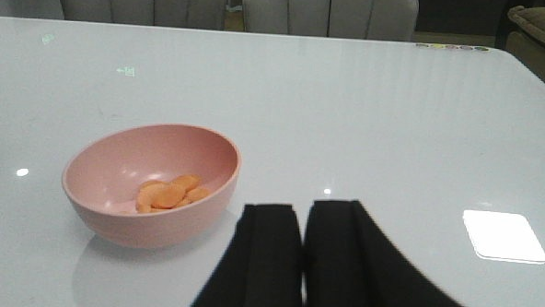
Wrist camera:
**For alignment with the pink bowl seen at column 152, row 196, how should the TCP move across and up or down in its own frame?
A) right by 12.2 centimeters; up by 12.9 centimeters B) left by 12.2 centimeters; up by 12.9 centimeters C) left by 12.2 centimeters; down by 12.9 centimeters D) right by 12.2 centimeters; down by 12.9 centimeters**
C

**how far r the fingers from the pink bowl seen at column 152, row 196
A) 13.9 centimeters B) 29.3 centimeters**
B

